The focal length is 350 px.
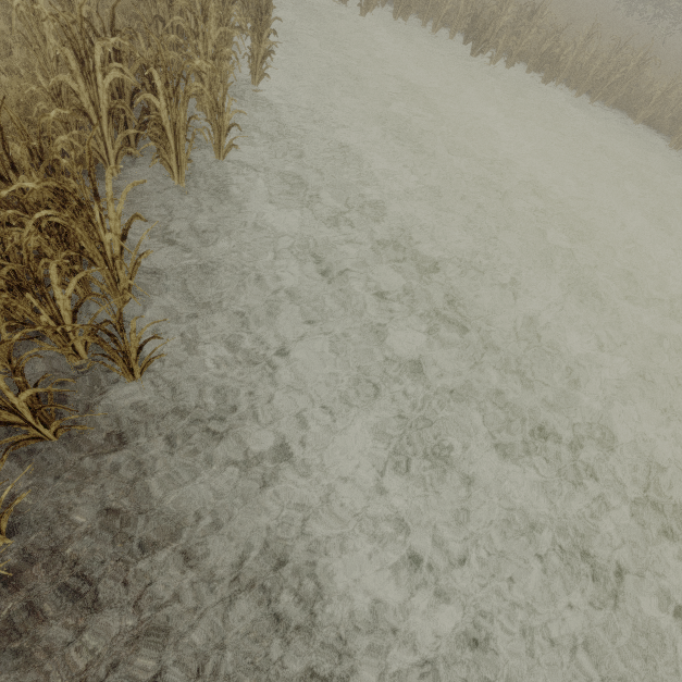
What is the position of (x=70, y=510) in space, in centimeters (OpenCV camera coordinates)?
(-235, 147, 301)

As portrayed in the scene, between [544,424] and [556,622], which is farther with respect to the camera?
[544,424]

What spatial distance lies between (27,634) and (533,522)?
4.93 metres

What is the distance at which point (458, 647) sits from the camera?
3.34 m

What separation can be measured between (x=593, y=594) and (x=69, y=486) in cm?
559

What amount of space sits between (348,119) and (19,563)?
9284 mm

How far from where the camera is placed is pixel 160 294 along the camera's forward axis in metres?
4.34

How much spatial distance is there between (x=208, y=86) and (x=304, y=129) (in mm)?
2095

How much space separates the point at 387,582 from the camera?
3.45m

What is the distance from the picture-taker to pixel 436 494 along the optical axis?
4.07 meters

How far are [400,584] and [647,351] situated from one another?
6.73 meters

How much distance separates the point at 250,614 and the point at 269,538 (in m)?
0.57

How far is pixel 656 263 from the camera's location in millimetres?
9014

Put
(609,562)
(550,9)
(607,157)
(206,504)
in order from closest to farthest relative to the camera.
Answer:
(206,504), (609,562), (607,157), (550,9)

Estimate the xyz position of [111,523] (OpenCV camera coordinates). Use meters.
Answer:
(-2.01, 1.60, 3.05)

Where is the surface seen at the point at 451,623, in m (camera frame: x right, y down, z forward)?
(1.08, 2.76, 3.43)

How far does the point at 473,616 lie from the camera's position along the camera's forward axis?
352 centimetres

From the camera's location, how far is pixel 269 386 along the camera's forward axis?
4.14m

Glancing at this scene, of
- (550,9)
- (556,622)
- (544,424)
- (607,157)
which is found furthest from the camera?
(550,9)

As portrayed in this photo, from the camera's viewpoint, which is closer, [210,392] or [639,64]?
[210,392]

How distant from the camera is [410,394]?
4.68 metres

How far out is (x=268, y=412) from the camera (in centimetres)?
397

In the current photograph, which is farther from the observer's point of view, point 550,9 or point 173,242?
point 550,9
